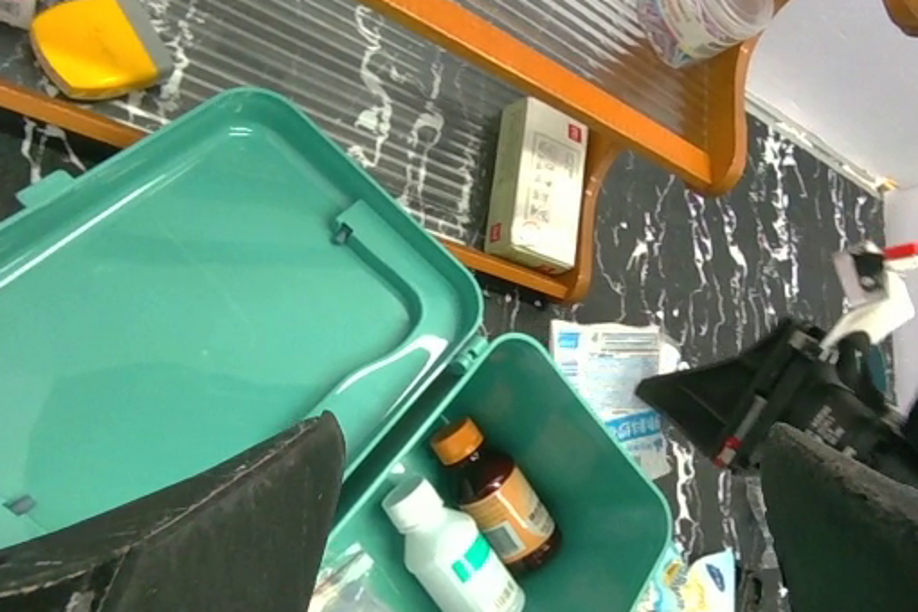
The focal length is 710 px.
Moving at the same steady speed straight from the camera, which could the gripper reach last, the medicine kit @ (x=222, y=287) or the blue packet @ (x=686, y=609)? The blue packet
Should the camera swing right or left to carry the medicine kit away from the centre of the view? Right
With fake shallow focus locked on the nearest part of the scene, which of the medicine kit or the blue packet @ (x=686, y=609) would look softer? The blue packet
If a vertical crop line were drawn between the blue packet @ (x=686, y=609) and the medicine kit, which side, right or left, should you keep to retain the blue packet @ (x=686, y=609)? Right
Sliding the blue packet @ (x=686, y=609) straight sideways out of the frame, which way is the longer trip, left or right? Left
